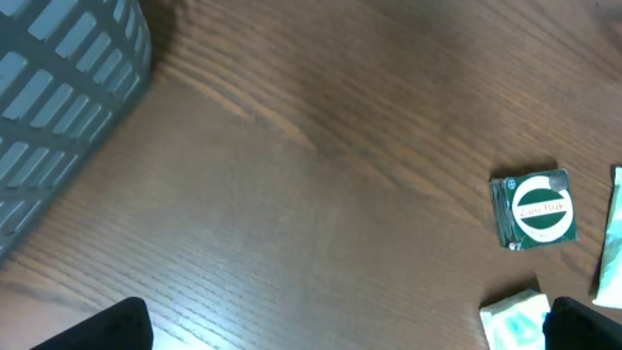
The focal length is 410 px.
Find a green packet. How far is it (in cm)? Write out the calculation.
Position in the image: (534, 207)
Edges: (496, 216), (572, 203)
Size in the image = √((572 - 496)² + (216 - 203)²) = 77 px
True size ≈ 6.4 cm
Distance from the camera = focal length · true size / size in the image = 410 · 6.4 / 77 = 34.1 cm
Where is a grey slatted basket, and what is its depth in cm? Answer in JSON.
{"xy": [44, 34], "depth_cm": 18.2}
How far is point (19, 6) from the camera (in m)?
0.160
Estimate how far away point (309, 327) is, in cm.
33.1
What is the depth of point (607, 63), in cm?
40.2
